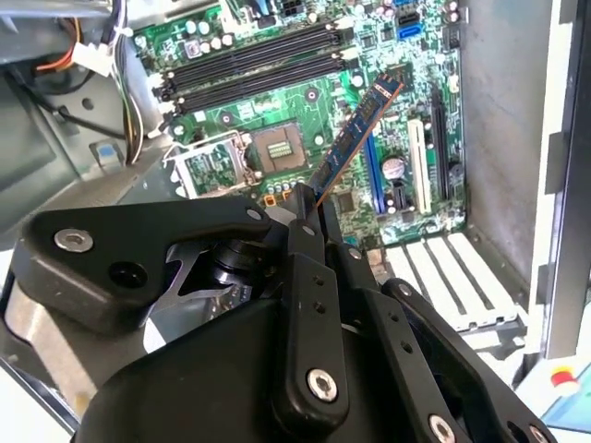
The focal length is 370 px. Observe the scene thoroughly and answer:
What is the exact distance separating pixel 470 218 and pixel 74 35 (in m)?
0.370

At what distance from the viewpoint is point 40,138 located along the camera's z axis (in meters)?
0.310

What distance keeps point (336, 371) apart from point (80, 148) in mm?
349

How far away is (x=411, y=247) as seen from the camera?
36.4 cm

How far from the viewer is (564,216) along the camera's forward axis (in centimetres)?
18.3

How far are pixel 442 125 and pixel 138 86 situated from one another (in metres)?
0.259

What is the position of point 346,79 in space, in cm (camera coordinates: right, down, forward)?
(4.3, -11.5, 29.7)

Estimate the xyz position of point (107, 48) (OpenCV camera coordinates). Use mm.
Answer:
(-139, -128, 269)

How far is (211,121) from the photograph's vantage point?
0.313 m

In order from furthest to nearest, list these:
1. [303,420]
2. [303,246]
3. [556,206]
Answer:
[556,206]
[303,246]
[303,420]

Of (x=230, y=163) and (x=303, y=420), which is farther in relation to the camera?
(x=230, y=163)

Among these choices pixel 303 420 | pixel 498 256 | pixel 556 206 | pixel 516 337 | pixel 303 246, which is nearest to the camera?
pixel 303 420

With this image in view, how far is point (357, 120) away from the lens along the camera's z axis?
15.0 cm

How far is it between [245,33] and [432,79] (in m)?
0.154

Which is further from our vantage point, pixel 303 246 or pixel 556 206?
pixel 556 206

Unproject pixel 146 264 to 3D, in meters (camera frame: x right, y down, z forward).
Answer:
(-0.030, 0.009, 0.073)

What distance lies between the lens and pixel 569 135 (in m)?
0.164

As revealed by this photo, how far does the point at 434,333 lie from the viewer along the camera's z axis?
3.95 inches

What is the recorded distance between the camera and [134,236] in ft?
0.257

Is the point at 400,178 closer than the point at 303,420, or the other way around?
the point at 303,420

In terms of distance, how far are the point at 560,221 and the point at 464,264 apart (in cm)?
14.6

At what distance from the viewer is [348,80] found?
29.7 cm

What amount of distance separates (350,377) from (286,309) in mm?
19
